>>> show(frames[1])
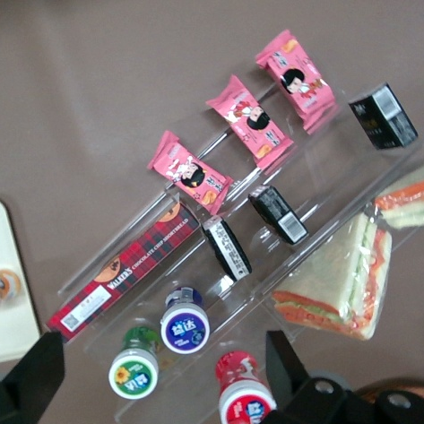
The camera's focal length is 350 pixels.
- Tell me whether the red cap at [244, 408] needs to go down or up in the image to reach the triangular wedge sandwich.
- up
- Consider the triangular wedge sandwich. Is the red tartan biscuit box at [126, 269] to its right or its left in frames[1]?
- left
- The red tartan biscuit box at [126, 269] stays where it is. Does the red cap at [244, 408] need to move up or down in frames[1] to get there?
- up
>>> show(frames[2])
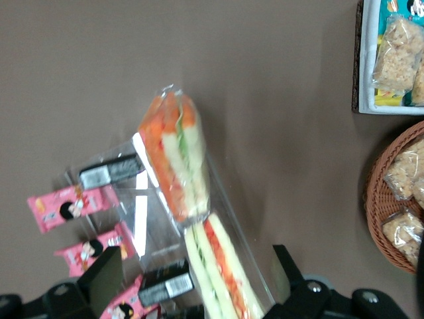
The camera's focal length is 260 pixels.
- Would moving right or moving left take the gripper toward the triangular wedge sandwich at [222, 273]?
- right
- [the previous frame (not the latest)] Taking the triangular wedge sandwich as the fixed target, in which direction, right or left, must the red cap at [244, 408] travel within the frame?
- right
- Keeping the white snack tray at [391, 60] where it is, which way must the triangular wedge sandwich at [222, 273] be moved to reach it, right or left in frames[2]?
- right
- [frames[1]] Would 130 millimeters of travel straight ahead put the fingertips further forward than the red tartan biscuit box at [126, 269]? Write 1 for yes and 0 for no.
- 0
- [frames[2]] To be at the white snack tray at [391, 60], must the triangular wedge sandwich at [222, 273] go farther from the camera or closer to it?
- farther
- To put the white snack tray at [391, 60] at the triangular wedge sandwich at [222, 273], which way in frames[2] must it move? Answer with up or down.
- down
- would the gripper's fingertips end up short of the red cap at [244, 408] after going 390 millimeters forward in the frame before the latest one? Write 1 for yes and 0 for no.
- 0
